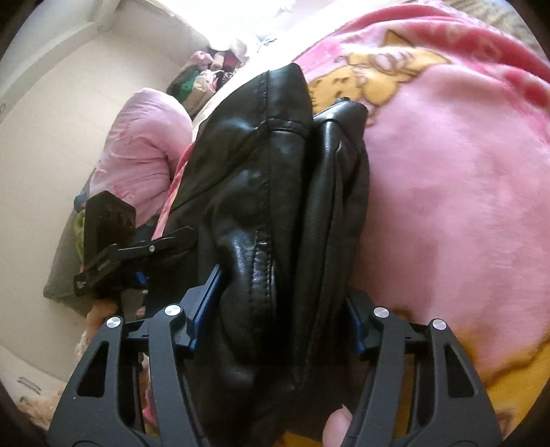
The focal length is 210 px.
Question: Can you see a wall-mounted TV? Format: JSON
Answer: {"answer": false}

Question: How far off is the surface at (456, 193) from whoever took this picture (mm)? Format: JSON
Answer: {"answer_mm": 93}

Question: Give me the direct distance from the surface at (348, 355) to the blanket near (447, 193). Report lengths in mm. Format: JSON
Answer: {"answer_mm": 113}

